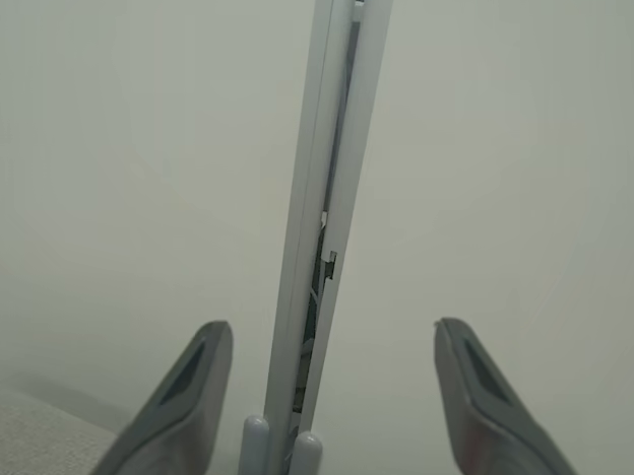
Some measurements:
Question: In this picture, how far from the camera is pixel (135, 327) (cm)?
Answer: 70.6 cm

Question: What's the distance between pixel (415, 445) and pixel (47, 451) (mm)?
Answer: 386 mm

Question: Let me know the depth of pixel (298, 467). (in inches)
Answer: 24.8 in

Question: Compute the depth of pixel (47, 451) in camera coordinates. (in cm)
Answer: 40.4 cm

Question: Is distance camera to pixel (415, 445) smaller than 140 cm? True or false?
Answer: true

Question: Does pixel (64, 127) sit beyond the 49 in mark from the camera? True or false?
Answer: false

